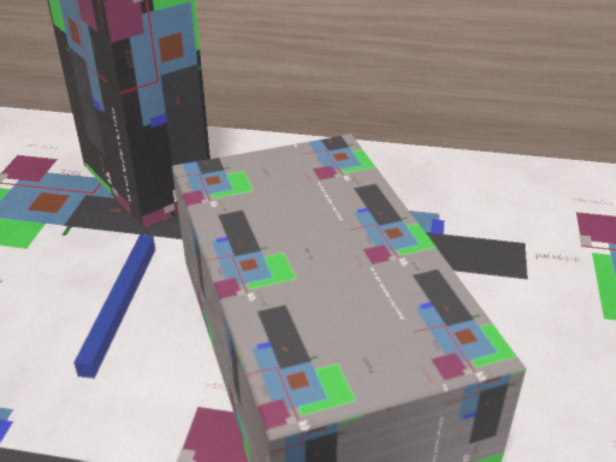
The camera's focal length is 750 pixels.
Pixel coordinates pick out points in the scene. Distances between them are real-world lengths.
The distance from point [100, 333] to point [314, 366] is 13 cm.
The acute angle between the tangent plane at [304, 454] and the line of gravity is 0 degrees.
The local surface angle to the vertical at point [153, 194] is 0 degrees.
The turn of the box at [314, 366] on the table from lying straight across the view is 71 degrees.
